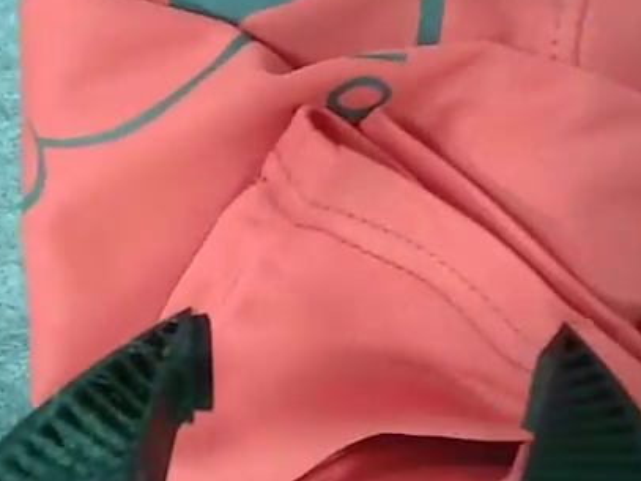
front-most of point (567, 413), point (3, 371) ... Point (567, 413).
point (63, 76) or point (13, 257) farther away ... Point (13, 257).
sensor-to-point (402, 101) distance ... 14.0 cm.
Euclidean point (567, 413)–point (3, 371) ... 15.0 cm.
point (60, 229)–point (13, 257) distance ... 3.6 cm.
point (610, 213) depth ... 14.3 cm.
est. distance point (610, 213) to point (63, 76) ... 11.0 cm.
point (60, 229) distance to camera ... 14.8 cm.
